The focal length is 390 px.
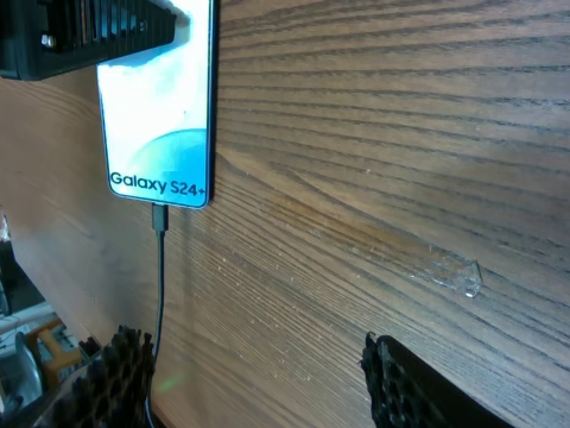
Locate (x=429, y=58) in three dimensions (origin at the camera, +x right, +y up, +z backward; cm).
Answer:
(5.6, 6.1, -15.3)

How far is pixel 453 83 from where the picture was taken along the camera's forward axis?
0.491 feet

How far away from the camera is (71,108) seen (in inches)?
15.48

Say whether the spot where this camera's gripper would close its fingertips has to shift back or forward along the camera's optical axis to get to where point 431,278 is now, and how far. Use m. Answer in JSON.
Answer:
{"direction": "forward", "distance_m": 0.082}

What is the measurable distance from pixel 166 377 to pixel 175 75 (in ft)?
1.045

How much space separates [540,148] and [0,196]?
0.905 m

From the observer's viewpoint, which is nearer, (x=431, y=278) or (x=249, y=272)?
(x=431, y=278)

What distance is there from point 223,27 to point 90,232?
0.329m

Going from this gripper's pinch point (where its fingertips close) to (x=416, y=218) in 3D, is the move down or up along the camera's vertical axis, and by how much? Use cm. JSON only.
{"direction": "up", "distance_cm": 3.3}

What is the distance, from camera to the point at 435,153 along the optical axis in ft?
0.530

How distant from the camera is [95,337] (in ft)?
1.804

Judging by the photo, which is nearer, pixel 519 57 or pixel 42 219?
pixel 519 57

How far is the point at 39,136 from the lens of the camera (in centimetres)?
48.8

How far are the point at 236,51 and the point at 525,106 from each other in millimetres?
149

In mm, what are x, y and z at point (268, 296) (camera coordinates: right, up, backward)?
(-11, -55, -258)

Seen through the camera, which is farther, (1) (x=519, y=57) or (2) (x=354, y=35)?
(2) (x=354, y=35)

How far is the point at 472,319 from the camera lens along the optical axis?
169 mm

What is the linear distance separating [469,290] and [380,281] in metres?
0.042

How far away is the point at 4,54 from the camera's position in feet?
0.604

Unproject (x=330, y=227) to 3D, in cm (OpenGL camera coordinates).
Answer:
(2.4, -0.7, -20.8)

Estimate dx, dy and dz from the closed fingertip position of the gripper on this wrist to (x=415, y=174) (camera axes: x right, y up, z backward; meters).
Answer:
(0.061, 0.052, -0.074)

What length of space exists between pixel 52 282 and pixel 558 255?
708 millimetres

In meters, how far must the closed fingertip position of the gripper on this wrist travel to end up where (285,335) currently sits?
0.168

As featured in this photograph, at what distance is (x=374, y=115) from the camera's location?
0.174 m

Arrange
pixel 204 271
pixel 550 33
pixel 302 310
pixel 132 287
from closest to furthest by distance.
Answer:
pixel 550 33, pixel 302 310, pixel 204 271, pixel 132 287

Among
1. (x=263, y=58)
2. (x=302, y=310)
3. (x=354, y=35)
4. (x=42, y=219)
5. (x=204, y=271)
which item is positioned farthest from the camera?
(x=42, y=219)

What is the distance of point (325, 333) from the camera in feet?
0.757
